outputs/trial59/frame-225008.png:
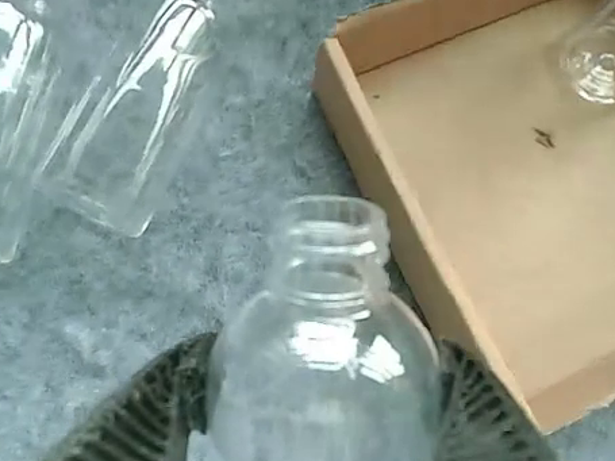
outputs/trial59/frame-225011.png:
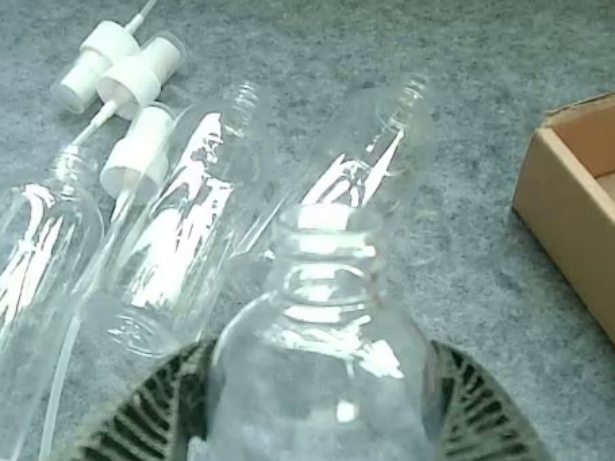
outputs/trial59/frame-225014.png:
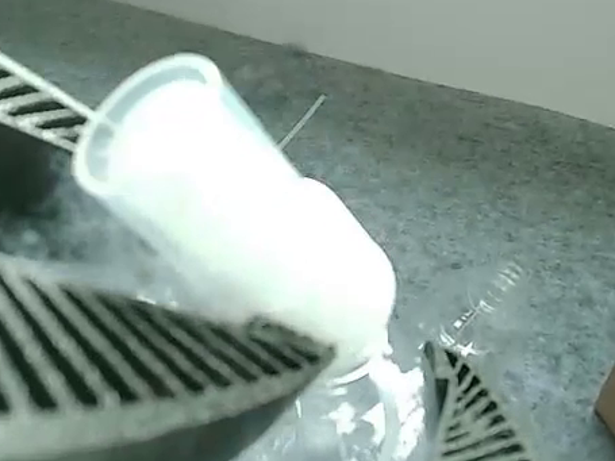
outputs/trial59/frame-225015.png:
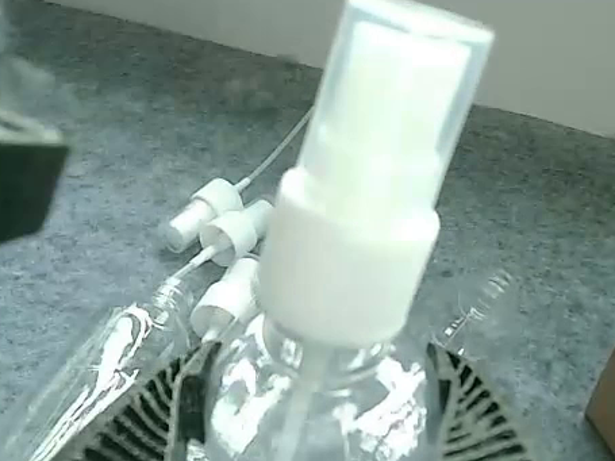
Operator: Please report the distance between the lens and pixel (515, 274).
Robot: Measured from the camera, pixel (515, 274) is 29.9cm away.
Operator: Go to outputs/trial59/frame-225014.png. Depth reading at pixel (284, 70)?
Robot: The camera's distance to pixel (284, 70) comes out to 45.0cm.
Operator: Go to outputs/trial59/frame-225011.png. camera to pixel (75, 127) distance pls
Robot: In camera coordinates, pixel (75, 127) has a depth of 27.0cm.
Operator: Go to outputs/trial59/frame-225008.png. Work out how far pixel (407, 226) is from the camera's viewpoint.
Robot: From the lens, pixel (407, 226) is about 20.9cm away.
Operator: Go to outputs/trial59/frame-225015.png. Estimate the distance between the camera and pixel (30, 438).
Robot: Judging by eye, pixel (30, 438) is 21.4cm from the camera.
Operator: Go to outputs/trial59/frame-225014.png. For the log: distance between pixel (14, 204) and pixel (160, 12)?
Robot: The distance separating pixel (14, 204) and pixel (160, 12) is roughly 49.0cm.
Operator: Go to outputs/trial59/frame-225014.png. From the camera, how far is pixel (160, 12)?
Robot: Along the camera's viewing axis, pixel (160, 12) is 52.3cm out.
